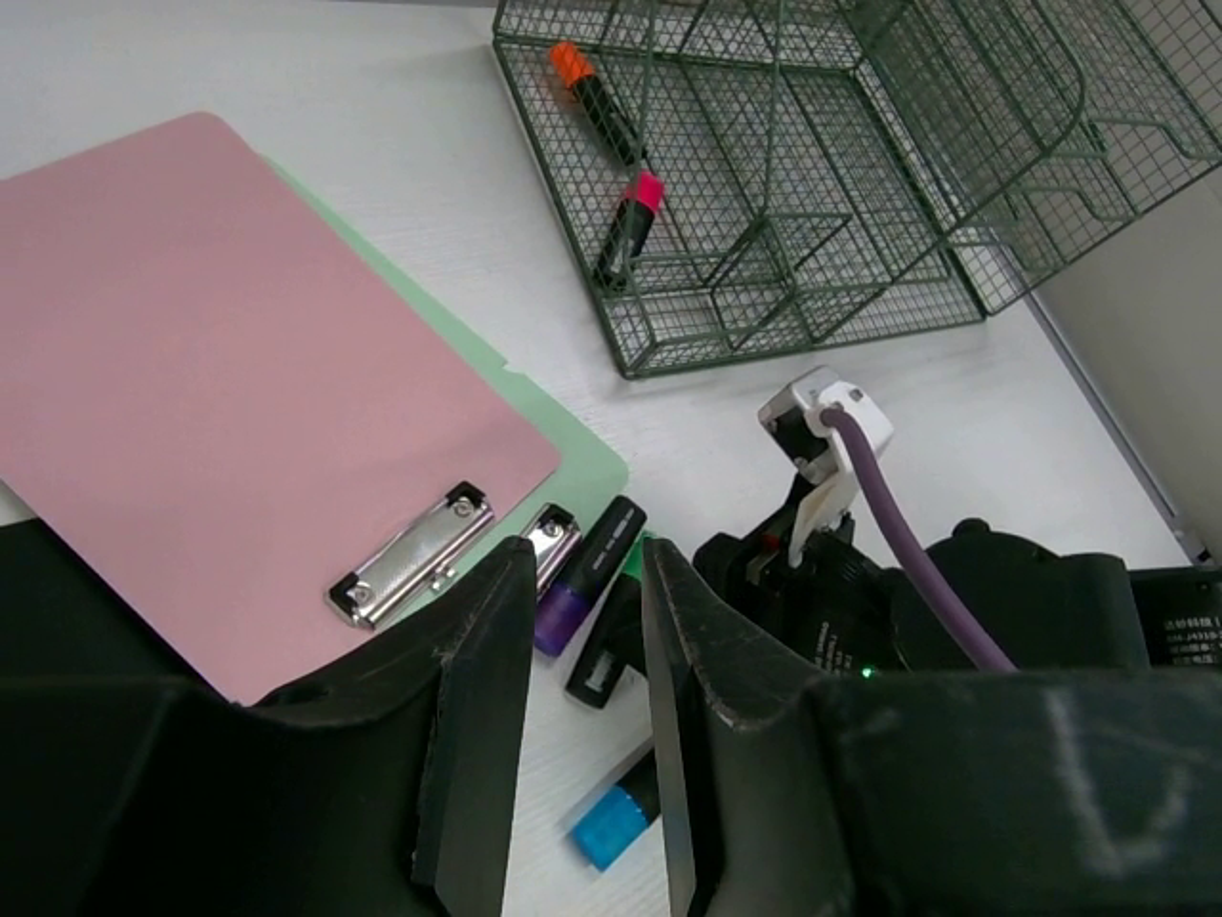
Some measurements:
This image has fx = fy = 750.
Estimate the blue cap located at [608, 830]'s real width, not how big it looks in the image. Reply in plain English. 3.5 centimetres or so.
Which is closest to the camera between the blue cap located at [608, 830] and the rack? Reply in plain English. Pretty sure it's the blue cap.
Estimate the camera's range to the pink clipboard located at [231, 411]. Reply in plain English. Somewhere near 38.4 centimetres.
